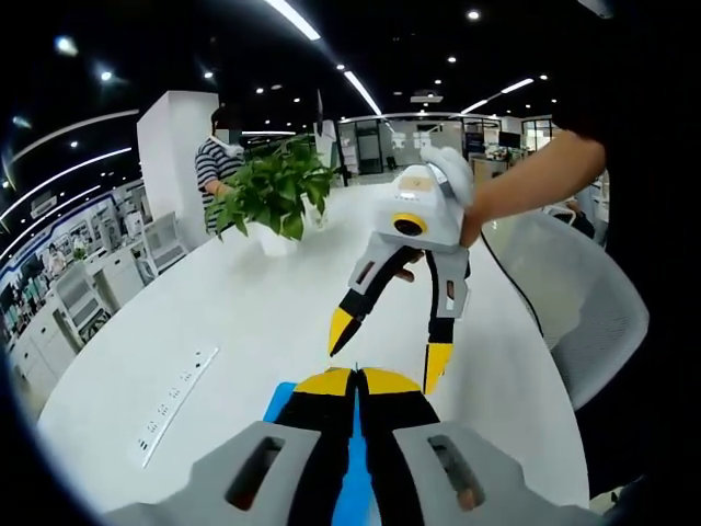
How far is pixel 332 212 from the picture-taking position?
1.117 metres

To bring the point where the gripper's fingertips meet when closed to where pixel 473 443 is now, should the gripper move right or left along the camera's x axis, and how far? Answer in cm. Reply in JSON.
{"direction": "right", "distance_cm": 3.0}

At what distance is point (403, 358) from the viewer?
0.313m

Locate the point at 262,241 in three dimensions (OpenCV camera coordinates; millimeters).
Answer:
(-292, -69, 688)

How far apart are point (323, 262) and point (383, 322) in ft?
0.965

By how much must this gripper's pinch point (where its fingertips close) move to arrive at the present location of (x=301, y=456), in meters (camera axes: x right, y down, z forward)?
(-0.017, -0.009, -0.073)

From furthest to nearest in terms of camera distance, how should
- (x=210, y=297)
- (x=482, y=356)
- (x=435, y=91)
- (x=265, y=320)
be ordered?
(x=435, y=91) → (x=210, y=297) → (x=265, y=320) → (x=482, y=356)

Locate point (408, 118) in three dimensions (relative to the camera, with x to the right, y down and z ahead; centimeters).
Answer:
(139.5, -380.7, 512.6)

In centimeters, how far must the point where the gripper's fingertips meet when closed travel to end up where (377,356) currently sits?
22.6

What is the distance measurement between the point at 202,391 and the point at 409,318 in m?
0.377

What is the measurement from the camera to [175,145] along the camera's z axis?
78.81 inches

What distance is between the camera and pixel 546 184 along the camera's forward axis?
18.0cm

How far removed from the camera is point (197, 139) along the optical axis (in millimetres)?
2308

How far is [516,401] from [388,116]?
6467mm

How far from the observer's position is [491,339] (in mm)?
310

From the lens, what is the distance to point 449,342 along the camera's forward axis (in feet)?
0.584

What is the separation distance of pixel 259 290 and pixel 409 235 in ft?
1.499

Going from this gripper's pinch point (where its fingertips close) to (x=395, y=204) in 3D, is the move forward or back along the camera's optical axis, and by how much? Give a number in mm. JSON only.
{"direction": "forward", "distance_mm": 48}

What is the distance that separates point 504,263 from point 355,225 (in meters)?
0.563

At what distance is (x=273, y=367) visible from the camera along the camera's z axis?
0.320m

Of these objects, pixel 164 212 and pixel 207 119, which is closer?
pixel 164 212

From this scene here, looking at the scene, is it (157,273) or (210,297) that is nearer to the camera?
(210,297)

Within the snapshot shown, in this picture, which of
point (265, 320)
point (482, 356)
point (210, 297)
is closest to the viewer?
point (482, 356)

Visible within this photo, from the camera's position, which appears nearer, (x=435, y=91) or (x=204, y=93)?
(x=204, y=93)

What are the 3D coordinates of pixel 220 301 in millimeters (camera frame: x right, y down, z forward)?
(-335, 96, 503)

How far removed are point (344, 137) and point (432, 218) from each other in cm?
637.2

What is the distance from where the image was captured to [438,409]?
22.9 cm
